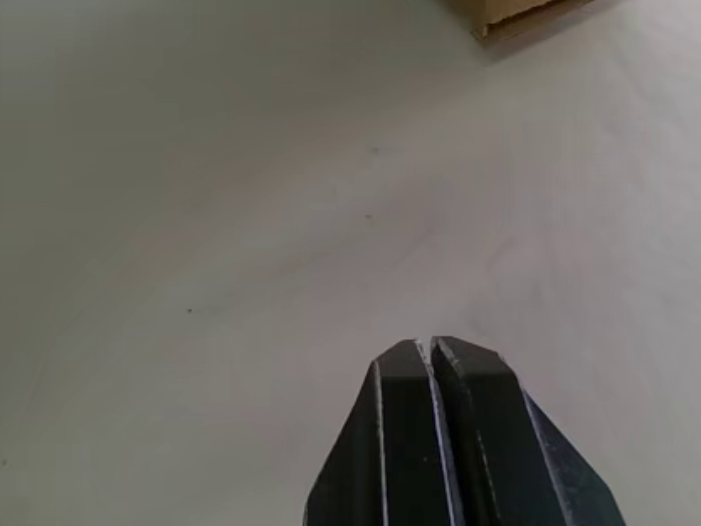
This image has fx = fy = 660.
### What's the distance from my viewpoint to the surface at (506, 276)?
~0.135 m.

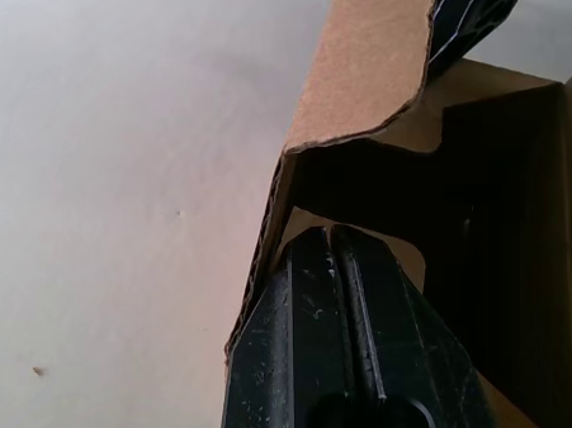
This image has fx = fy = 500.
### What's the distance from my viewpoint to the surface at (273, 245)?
~0.082 m.

